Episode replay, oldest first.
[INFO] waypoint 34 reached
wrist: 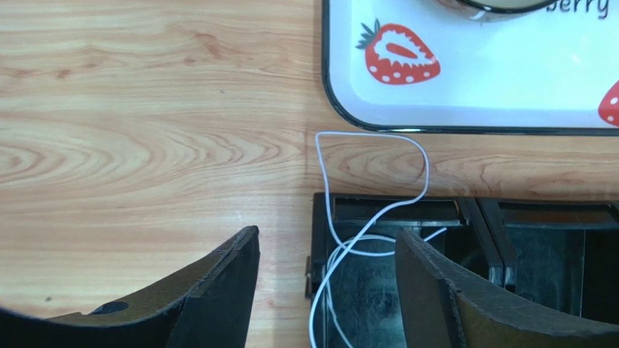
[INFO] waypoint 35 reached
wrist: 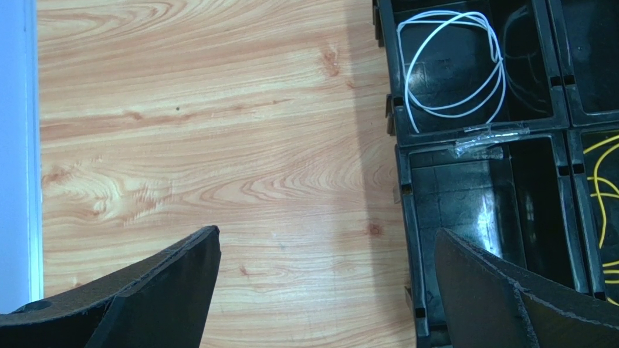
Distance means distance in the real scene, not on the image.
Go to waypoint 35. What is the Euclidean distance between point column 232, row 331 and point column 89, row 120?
0.267 metres
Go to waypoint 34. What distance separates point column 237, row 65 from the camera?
0.303 metres
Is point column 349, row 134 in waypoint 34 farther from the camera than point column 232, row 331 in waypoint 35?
no
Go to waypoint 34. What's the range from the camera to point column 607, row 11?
0.296 metres
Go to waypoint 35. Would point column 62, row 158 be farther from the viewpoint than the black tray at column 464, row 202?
yes
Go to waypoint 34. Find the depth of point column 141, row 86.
0.304 metres
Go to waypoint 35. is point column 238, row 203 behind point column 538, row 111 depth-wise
yes
